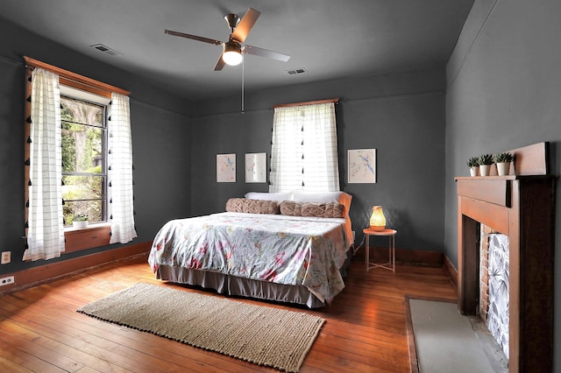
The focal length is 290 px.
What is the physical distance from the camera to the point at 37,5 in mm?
2666

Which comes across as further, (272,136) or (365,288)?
(272,136)

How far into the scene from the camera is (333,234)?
2984 millimetres

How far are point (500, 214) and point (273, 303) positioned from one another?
2.00 meters

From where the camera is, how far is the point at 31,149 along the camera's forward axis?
314 cm

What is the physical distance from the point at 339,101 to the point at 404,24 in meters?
1.65

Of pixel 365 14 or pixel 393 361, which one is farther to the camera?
pixel 365 14

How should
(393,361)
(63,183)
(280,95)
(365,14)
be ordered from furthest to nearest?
1. (280,95)
2. (63,183)
3. (365,14)
4. (393,361)

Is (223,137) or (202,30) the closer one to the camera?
(202,30)

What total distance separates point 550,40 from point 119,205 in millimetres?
4540

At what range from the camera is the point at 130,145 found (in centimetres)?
425

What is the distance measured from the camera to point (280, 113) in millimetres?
4812

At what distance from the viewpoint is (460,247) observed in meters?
2.53

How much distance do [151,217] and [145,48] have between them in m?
2.57

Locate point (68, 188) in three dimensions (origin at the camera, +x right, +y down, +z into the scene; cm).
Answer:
(-273, 3, 374)

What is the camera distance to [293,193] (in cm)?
455

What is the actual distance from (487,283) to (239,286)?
214 cm

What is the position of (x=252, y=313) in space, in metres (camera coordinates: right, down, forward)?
(-0.25, 1.12, 2.54)

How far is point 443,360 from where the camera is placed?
1.84 metres

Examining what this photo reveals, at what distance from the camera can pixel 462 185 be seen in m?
2.43

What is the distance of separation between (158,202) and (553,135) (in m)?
4.92

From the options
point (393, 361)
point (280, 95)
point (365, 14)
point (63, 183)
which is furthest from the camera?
point (280, 95)

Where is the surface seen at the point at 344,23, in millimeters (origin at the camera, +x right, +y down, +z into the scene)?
(649, -1647, 2916)
